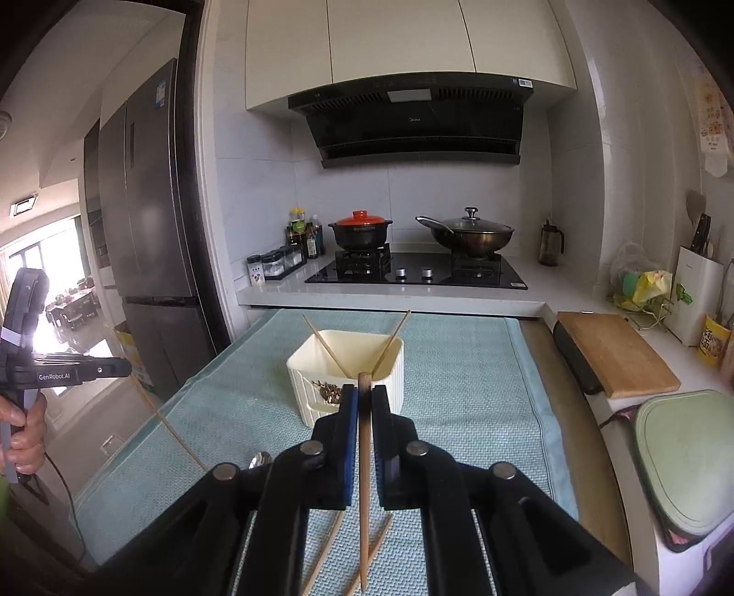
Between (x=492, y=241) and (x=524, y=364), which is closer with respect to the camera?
(x=524, y=364)

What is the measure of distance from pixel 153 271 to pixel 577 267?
1.749m

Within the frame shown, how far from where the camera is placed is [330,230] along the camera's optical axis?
4.496 feet

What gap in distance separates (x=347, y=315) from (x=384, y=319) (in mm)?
114

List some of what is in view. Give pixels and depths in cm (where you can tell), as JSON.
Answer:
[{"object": "fridge", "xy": [152, 220], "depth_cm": 88.8}, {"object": "green board", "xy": [684, 459]}]

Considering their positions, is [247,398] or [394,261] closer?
[247,398]

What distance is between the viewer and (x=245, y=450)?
40.2 cm

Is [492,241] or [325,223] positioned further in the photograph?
[325,223]

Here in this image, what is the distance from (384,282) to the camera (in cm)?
90.6

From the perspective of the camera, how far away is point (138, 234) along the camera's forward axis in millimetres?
952

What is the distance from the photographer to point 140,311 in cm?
117.1

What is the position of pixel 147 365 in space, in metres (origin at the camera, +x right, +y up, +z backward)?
(-1.364, -0.306, -1.389)

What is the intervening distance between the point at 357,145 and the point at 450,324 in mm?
861

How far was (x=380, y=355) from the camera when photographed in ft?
1.536

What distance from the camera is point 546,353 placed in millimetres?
569

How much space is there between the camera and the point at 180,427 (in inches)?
17.28

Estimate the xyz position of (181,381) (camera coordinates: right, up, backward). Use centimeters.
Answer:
(-98.5, -34.7, -127.8)

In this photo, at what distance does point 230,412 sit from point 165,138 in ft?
3.321
